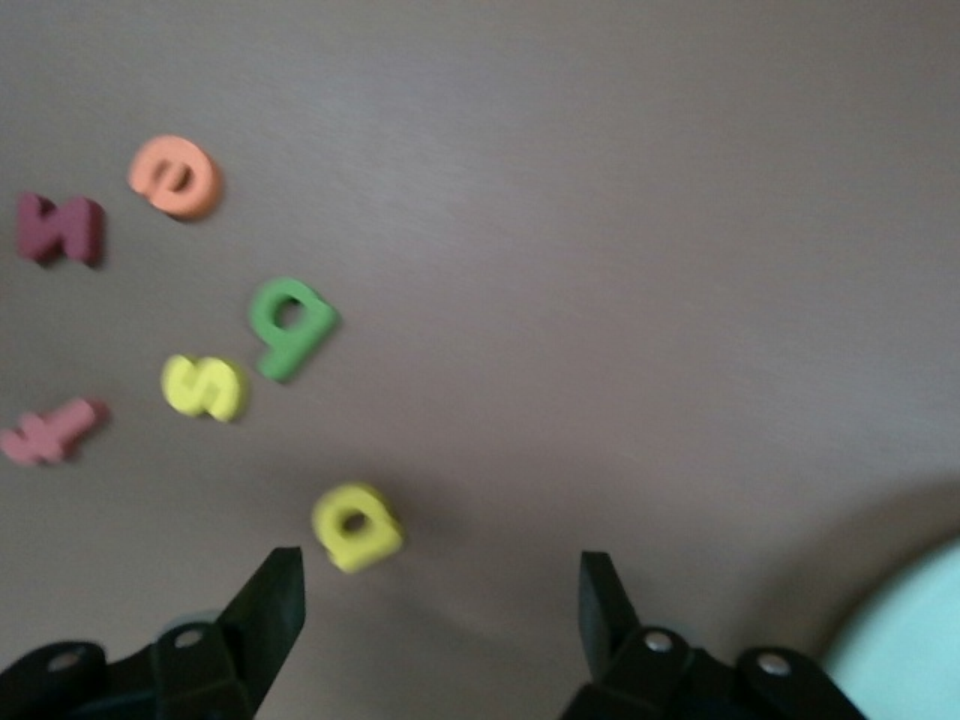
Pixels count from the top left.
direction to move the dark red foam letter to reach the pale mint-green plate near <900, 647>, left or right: right
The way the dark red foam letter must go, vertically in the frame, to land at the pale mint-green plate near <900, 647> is down.
